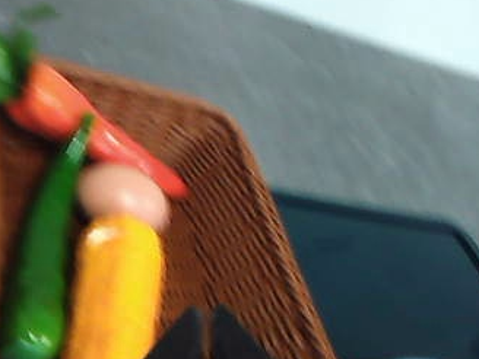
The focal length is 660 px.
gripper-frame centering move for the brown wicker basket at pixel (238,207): Right 0.021 m and down 0.114 m.
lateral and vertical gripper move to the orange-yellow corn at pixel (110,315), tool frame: Left 0.048 m and down 0.112 m.
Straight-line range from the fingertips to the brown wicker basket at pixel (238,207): 0.329 m.
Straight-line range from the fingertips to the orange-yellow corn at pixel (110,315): 0.213 m.
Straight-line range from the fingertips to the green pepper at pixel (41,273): 0.235 m.
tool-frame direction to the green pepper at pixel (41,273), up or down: Down.
